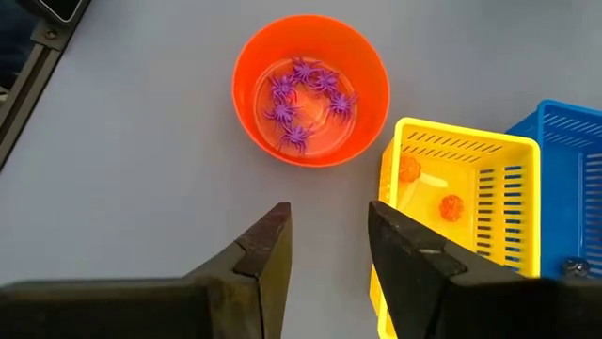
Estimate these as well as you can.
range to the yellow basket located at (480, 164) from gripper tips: 0.218 metres.
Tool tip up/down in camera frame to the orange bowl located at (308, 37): Up.
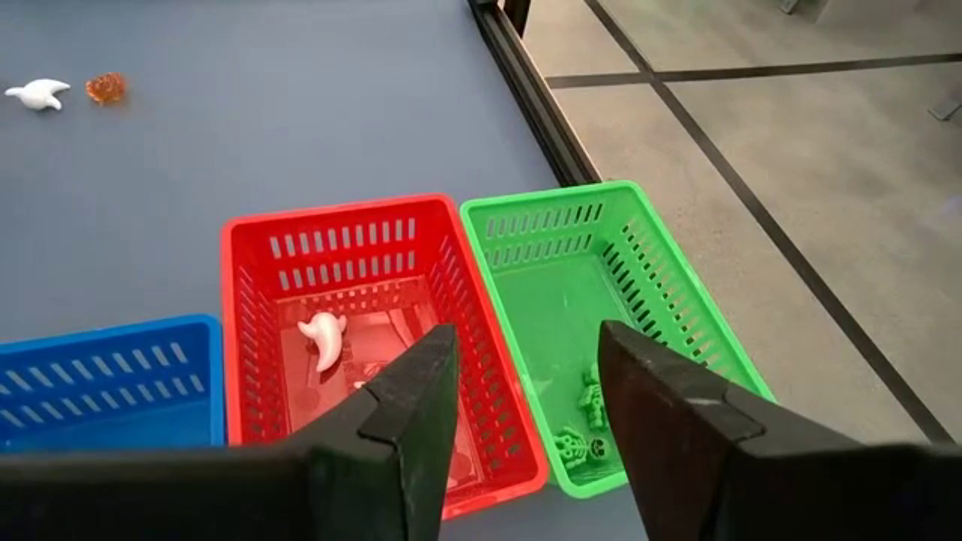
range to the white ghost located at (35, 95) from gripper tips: 0.398 metres.
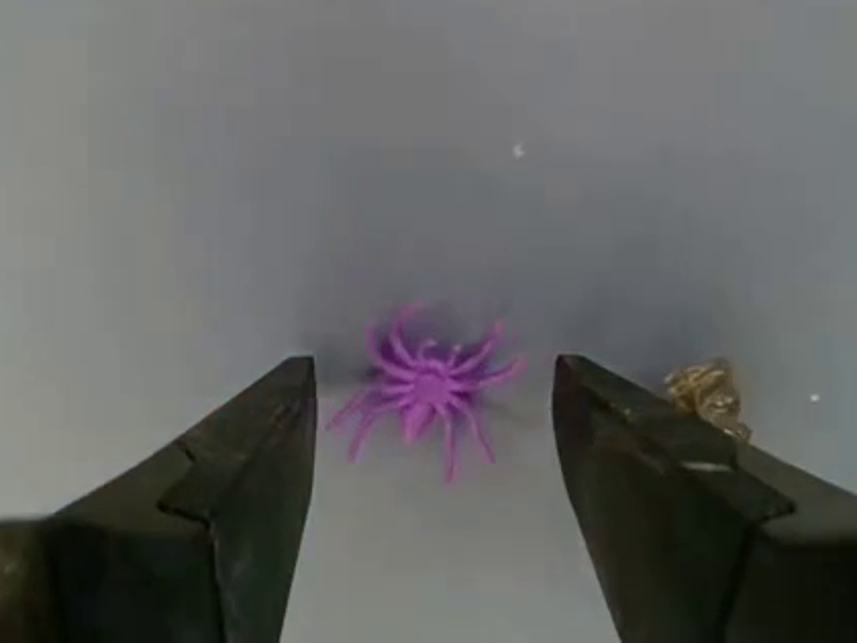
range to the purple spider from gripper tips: 0.003 metres.
